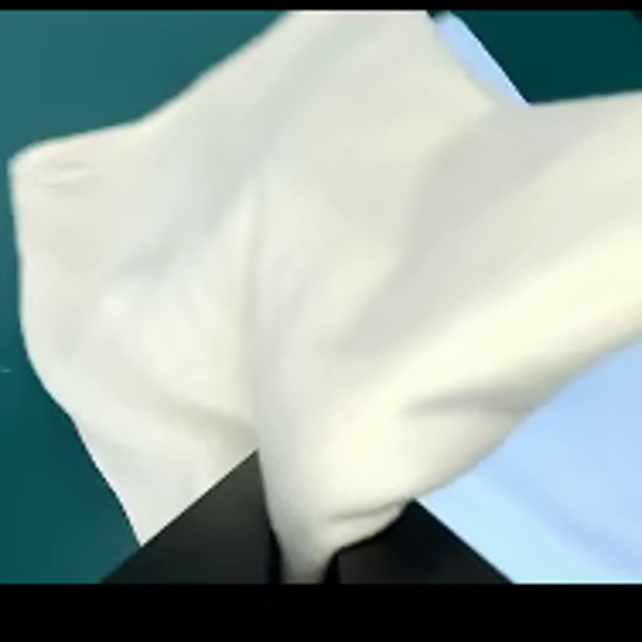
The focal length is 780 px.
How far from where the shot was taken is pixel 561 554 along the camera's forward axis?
39.3 centimetres

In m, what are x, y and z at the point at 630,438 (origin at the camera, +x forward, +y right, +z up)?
(0.401, 0.153, -0.059)

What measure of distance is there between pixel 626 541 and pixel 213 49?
36.3 cm

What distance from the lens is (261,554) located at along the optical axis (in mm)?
111

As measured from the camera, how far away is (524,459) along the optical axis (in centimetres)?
40.6

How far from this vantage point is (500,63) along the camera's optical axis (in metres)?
0.452

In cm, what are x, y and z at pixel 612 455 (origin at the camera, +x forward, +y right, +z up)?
(40.1, 14.5, -6.7)

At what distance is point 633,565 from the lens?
0.389m

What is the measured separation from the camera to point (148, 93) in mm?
494

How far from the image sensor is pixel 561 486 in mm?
401

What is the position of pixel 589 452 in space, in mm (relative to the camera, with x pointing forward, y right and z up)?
(403, 134, -66)

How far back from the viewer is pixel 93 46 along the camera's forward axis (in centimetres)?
51.1

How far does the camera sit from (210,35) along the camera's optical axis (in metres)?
0.491

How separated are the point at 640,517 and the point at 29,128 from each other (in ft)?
1.404
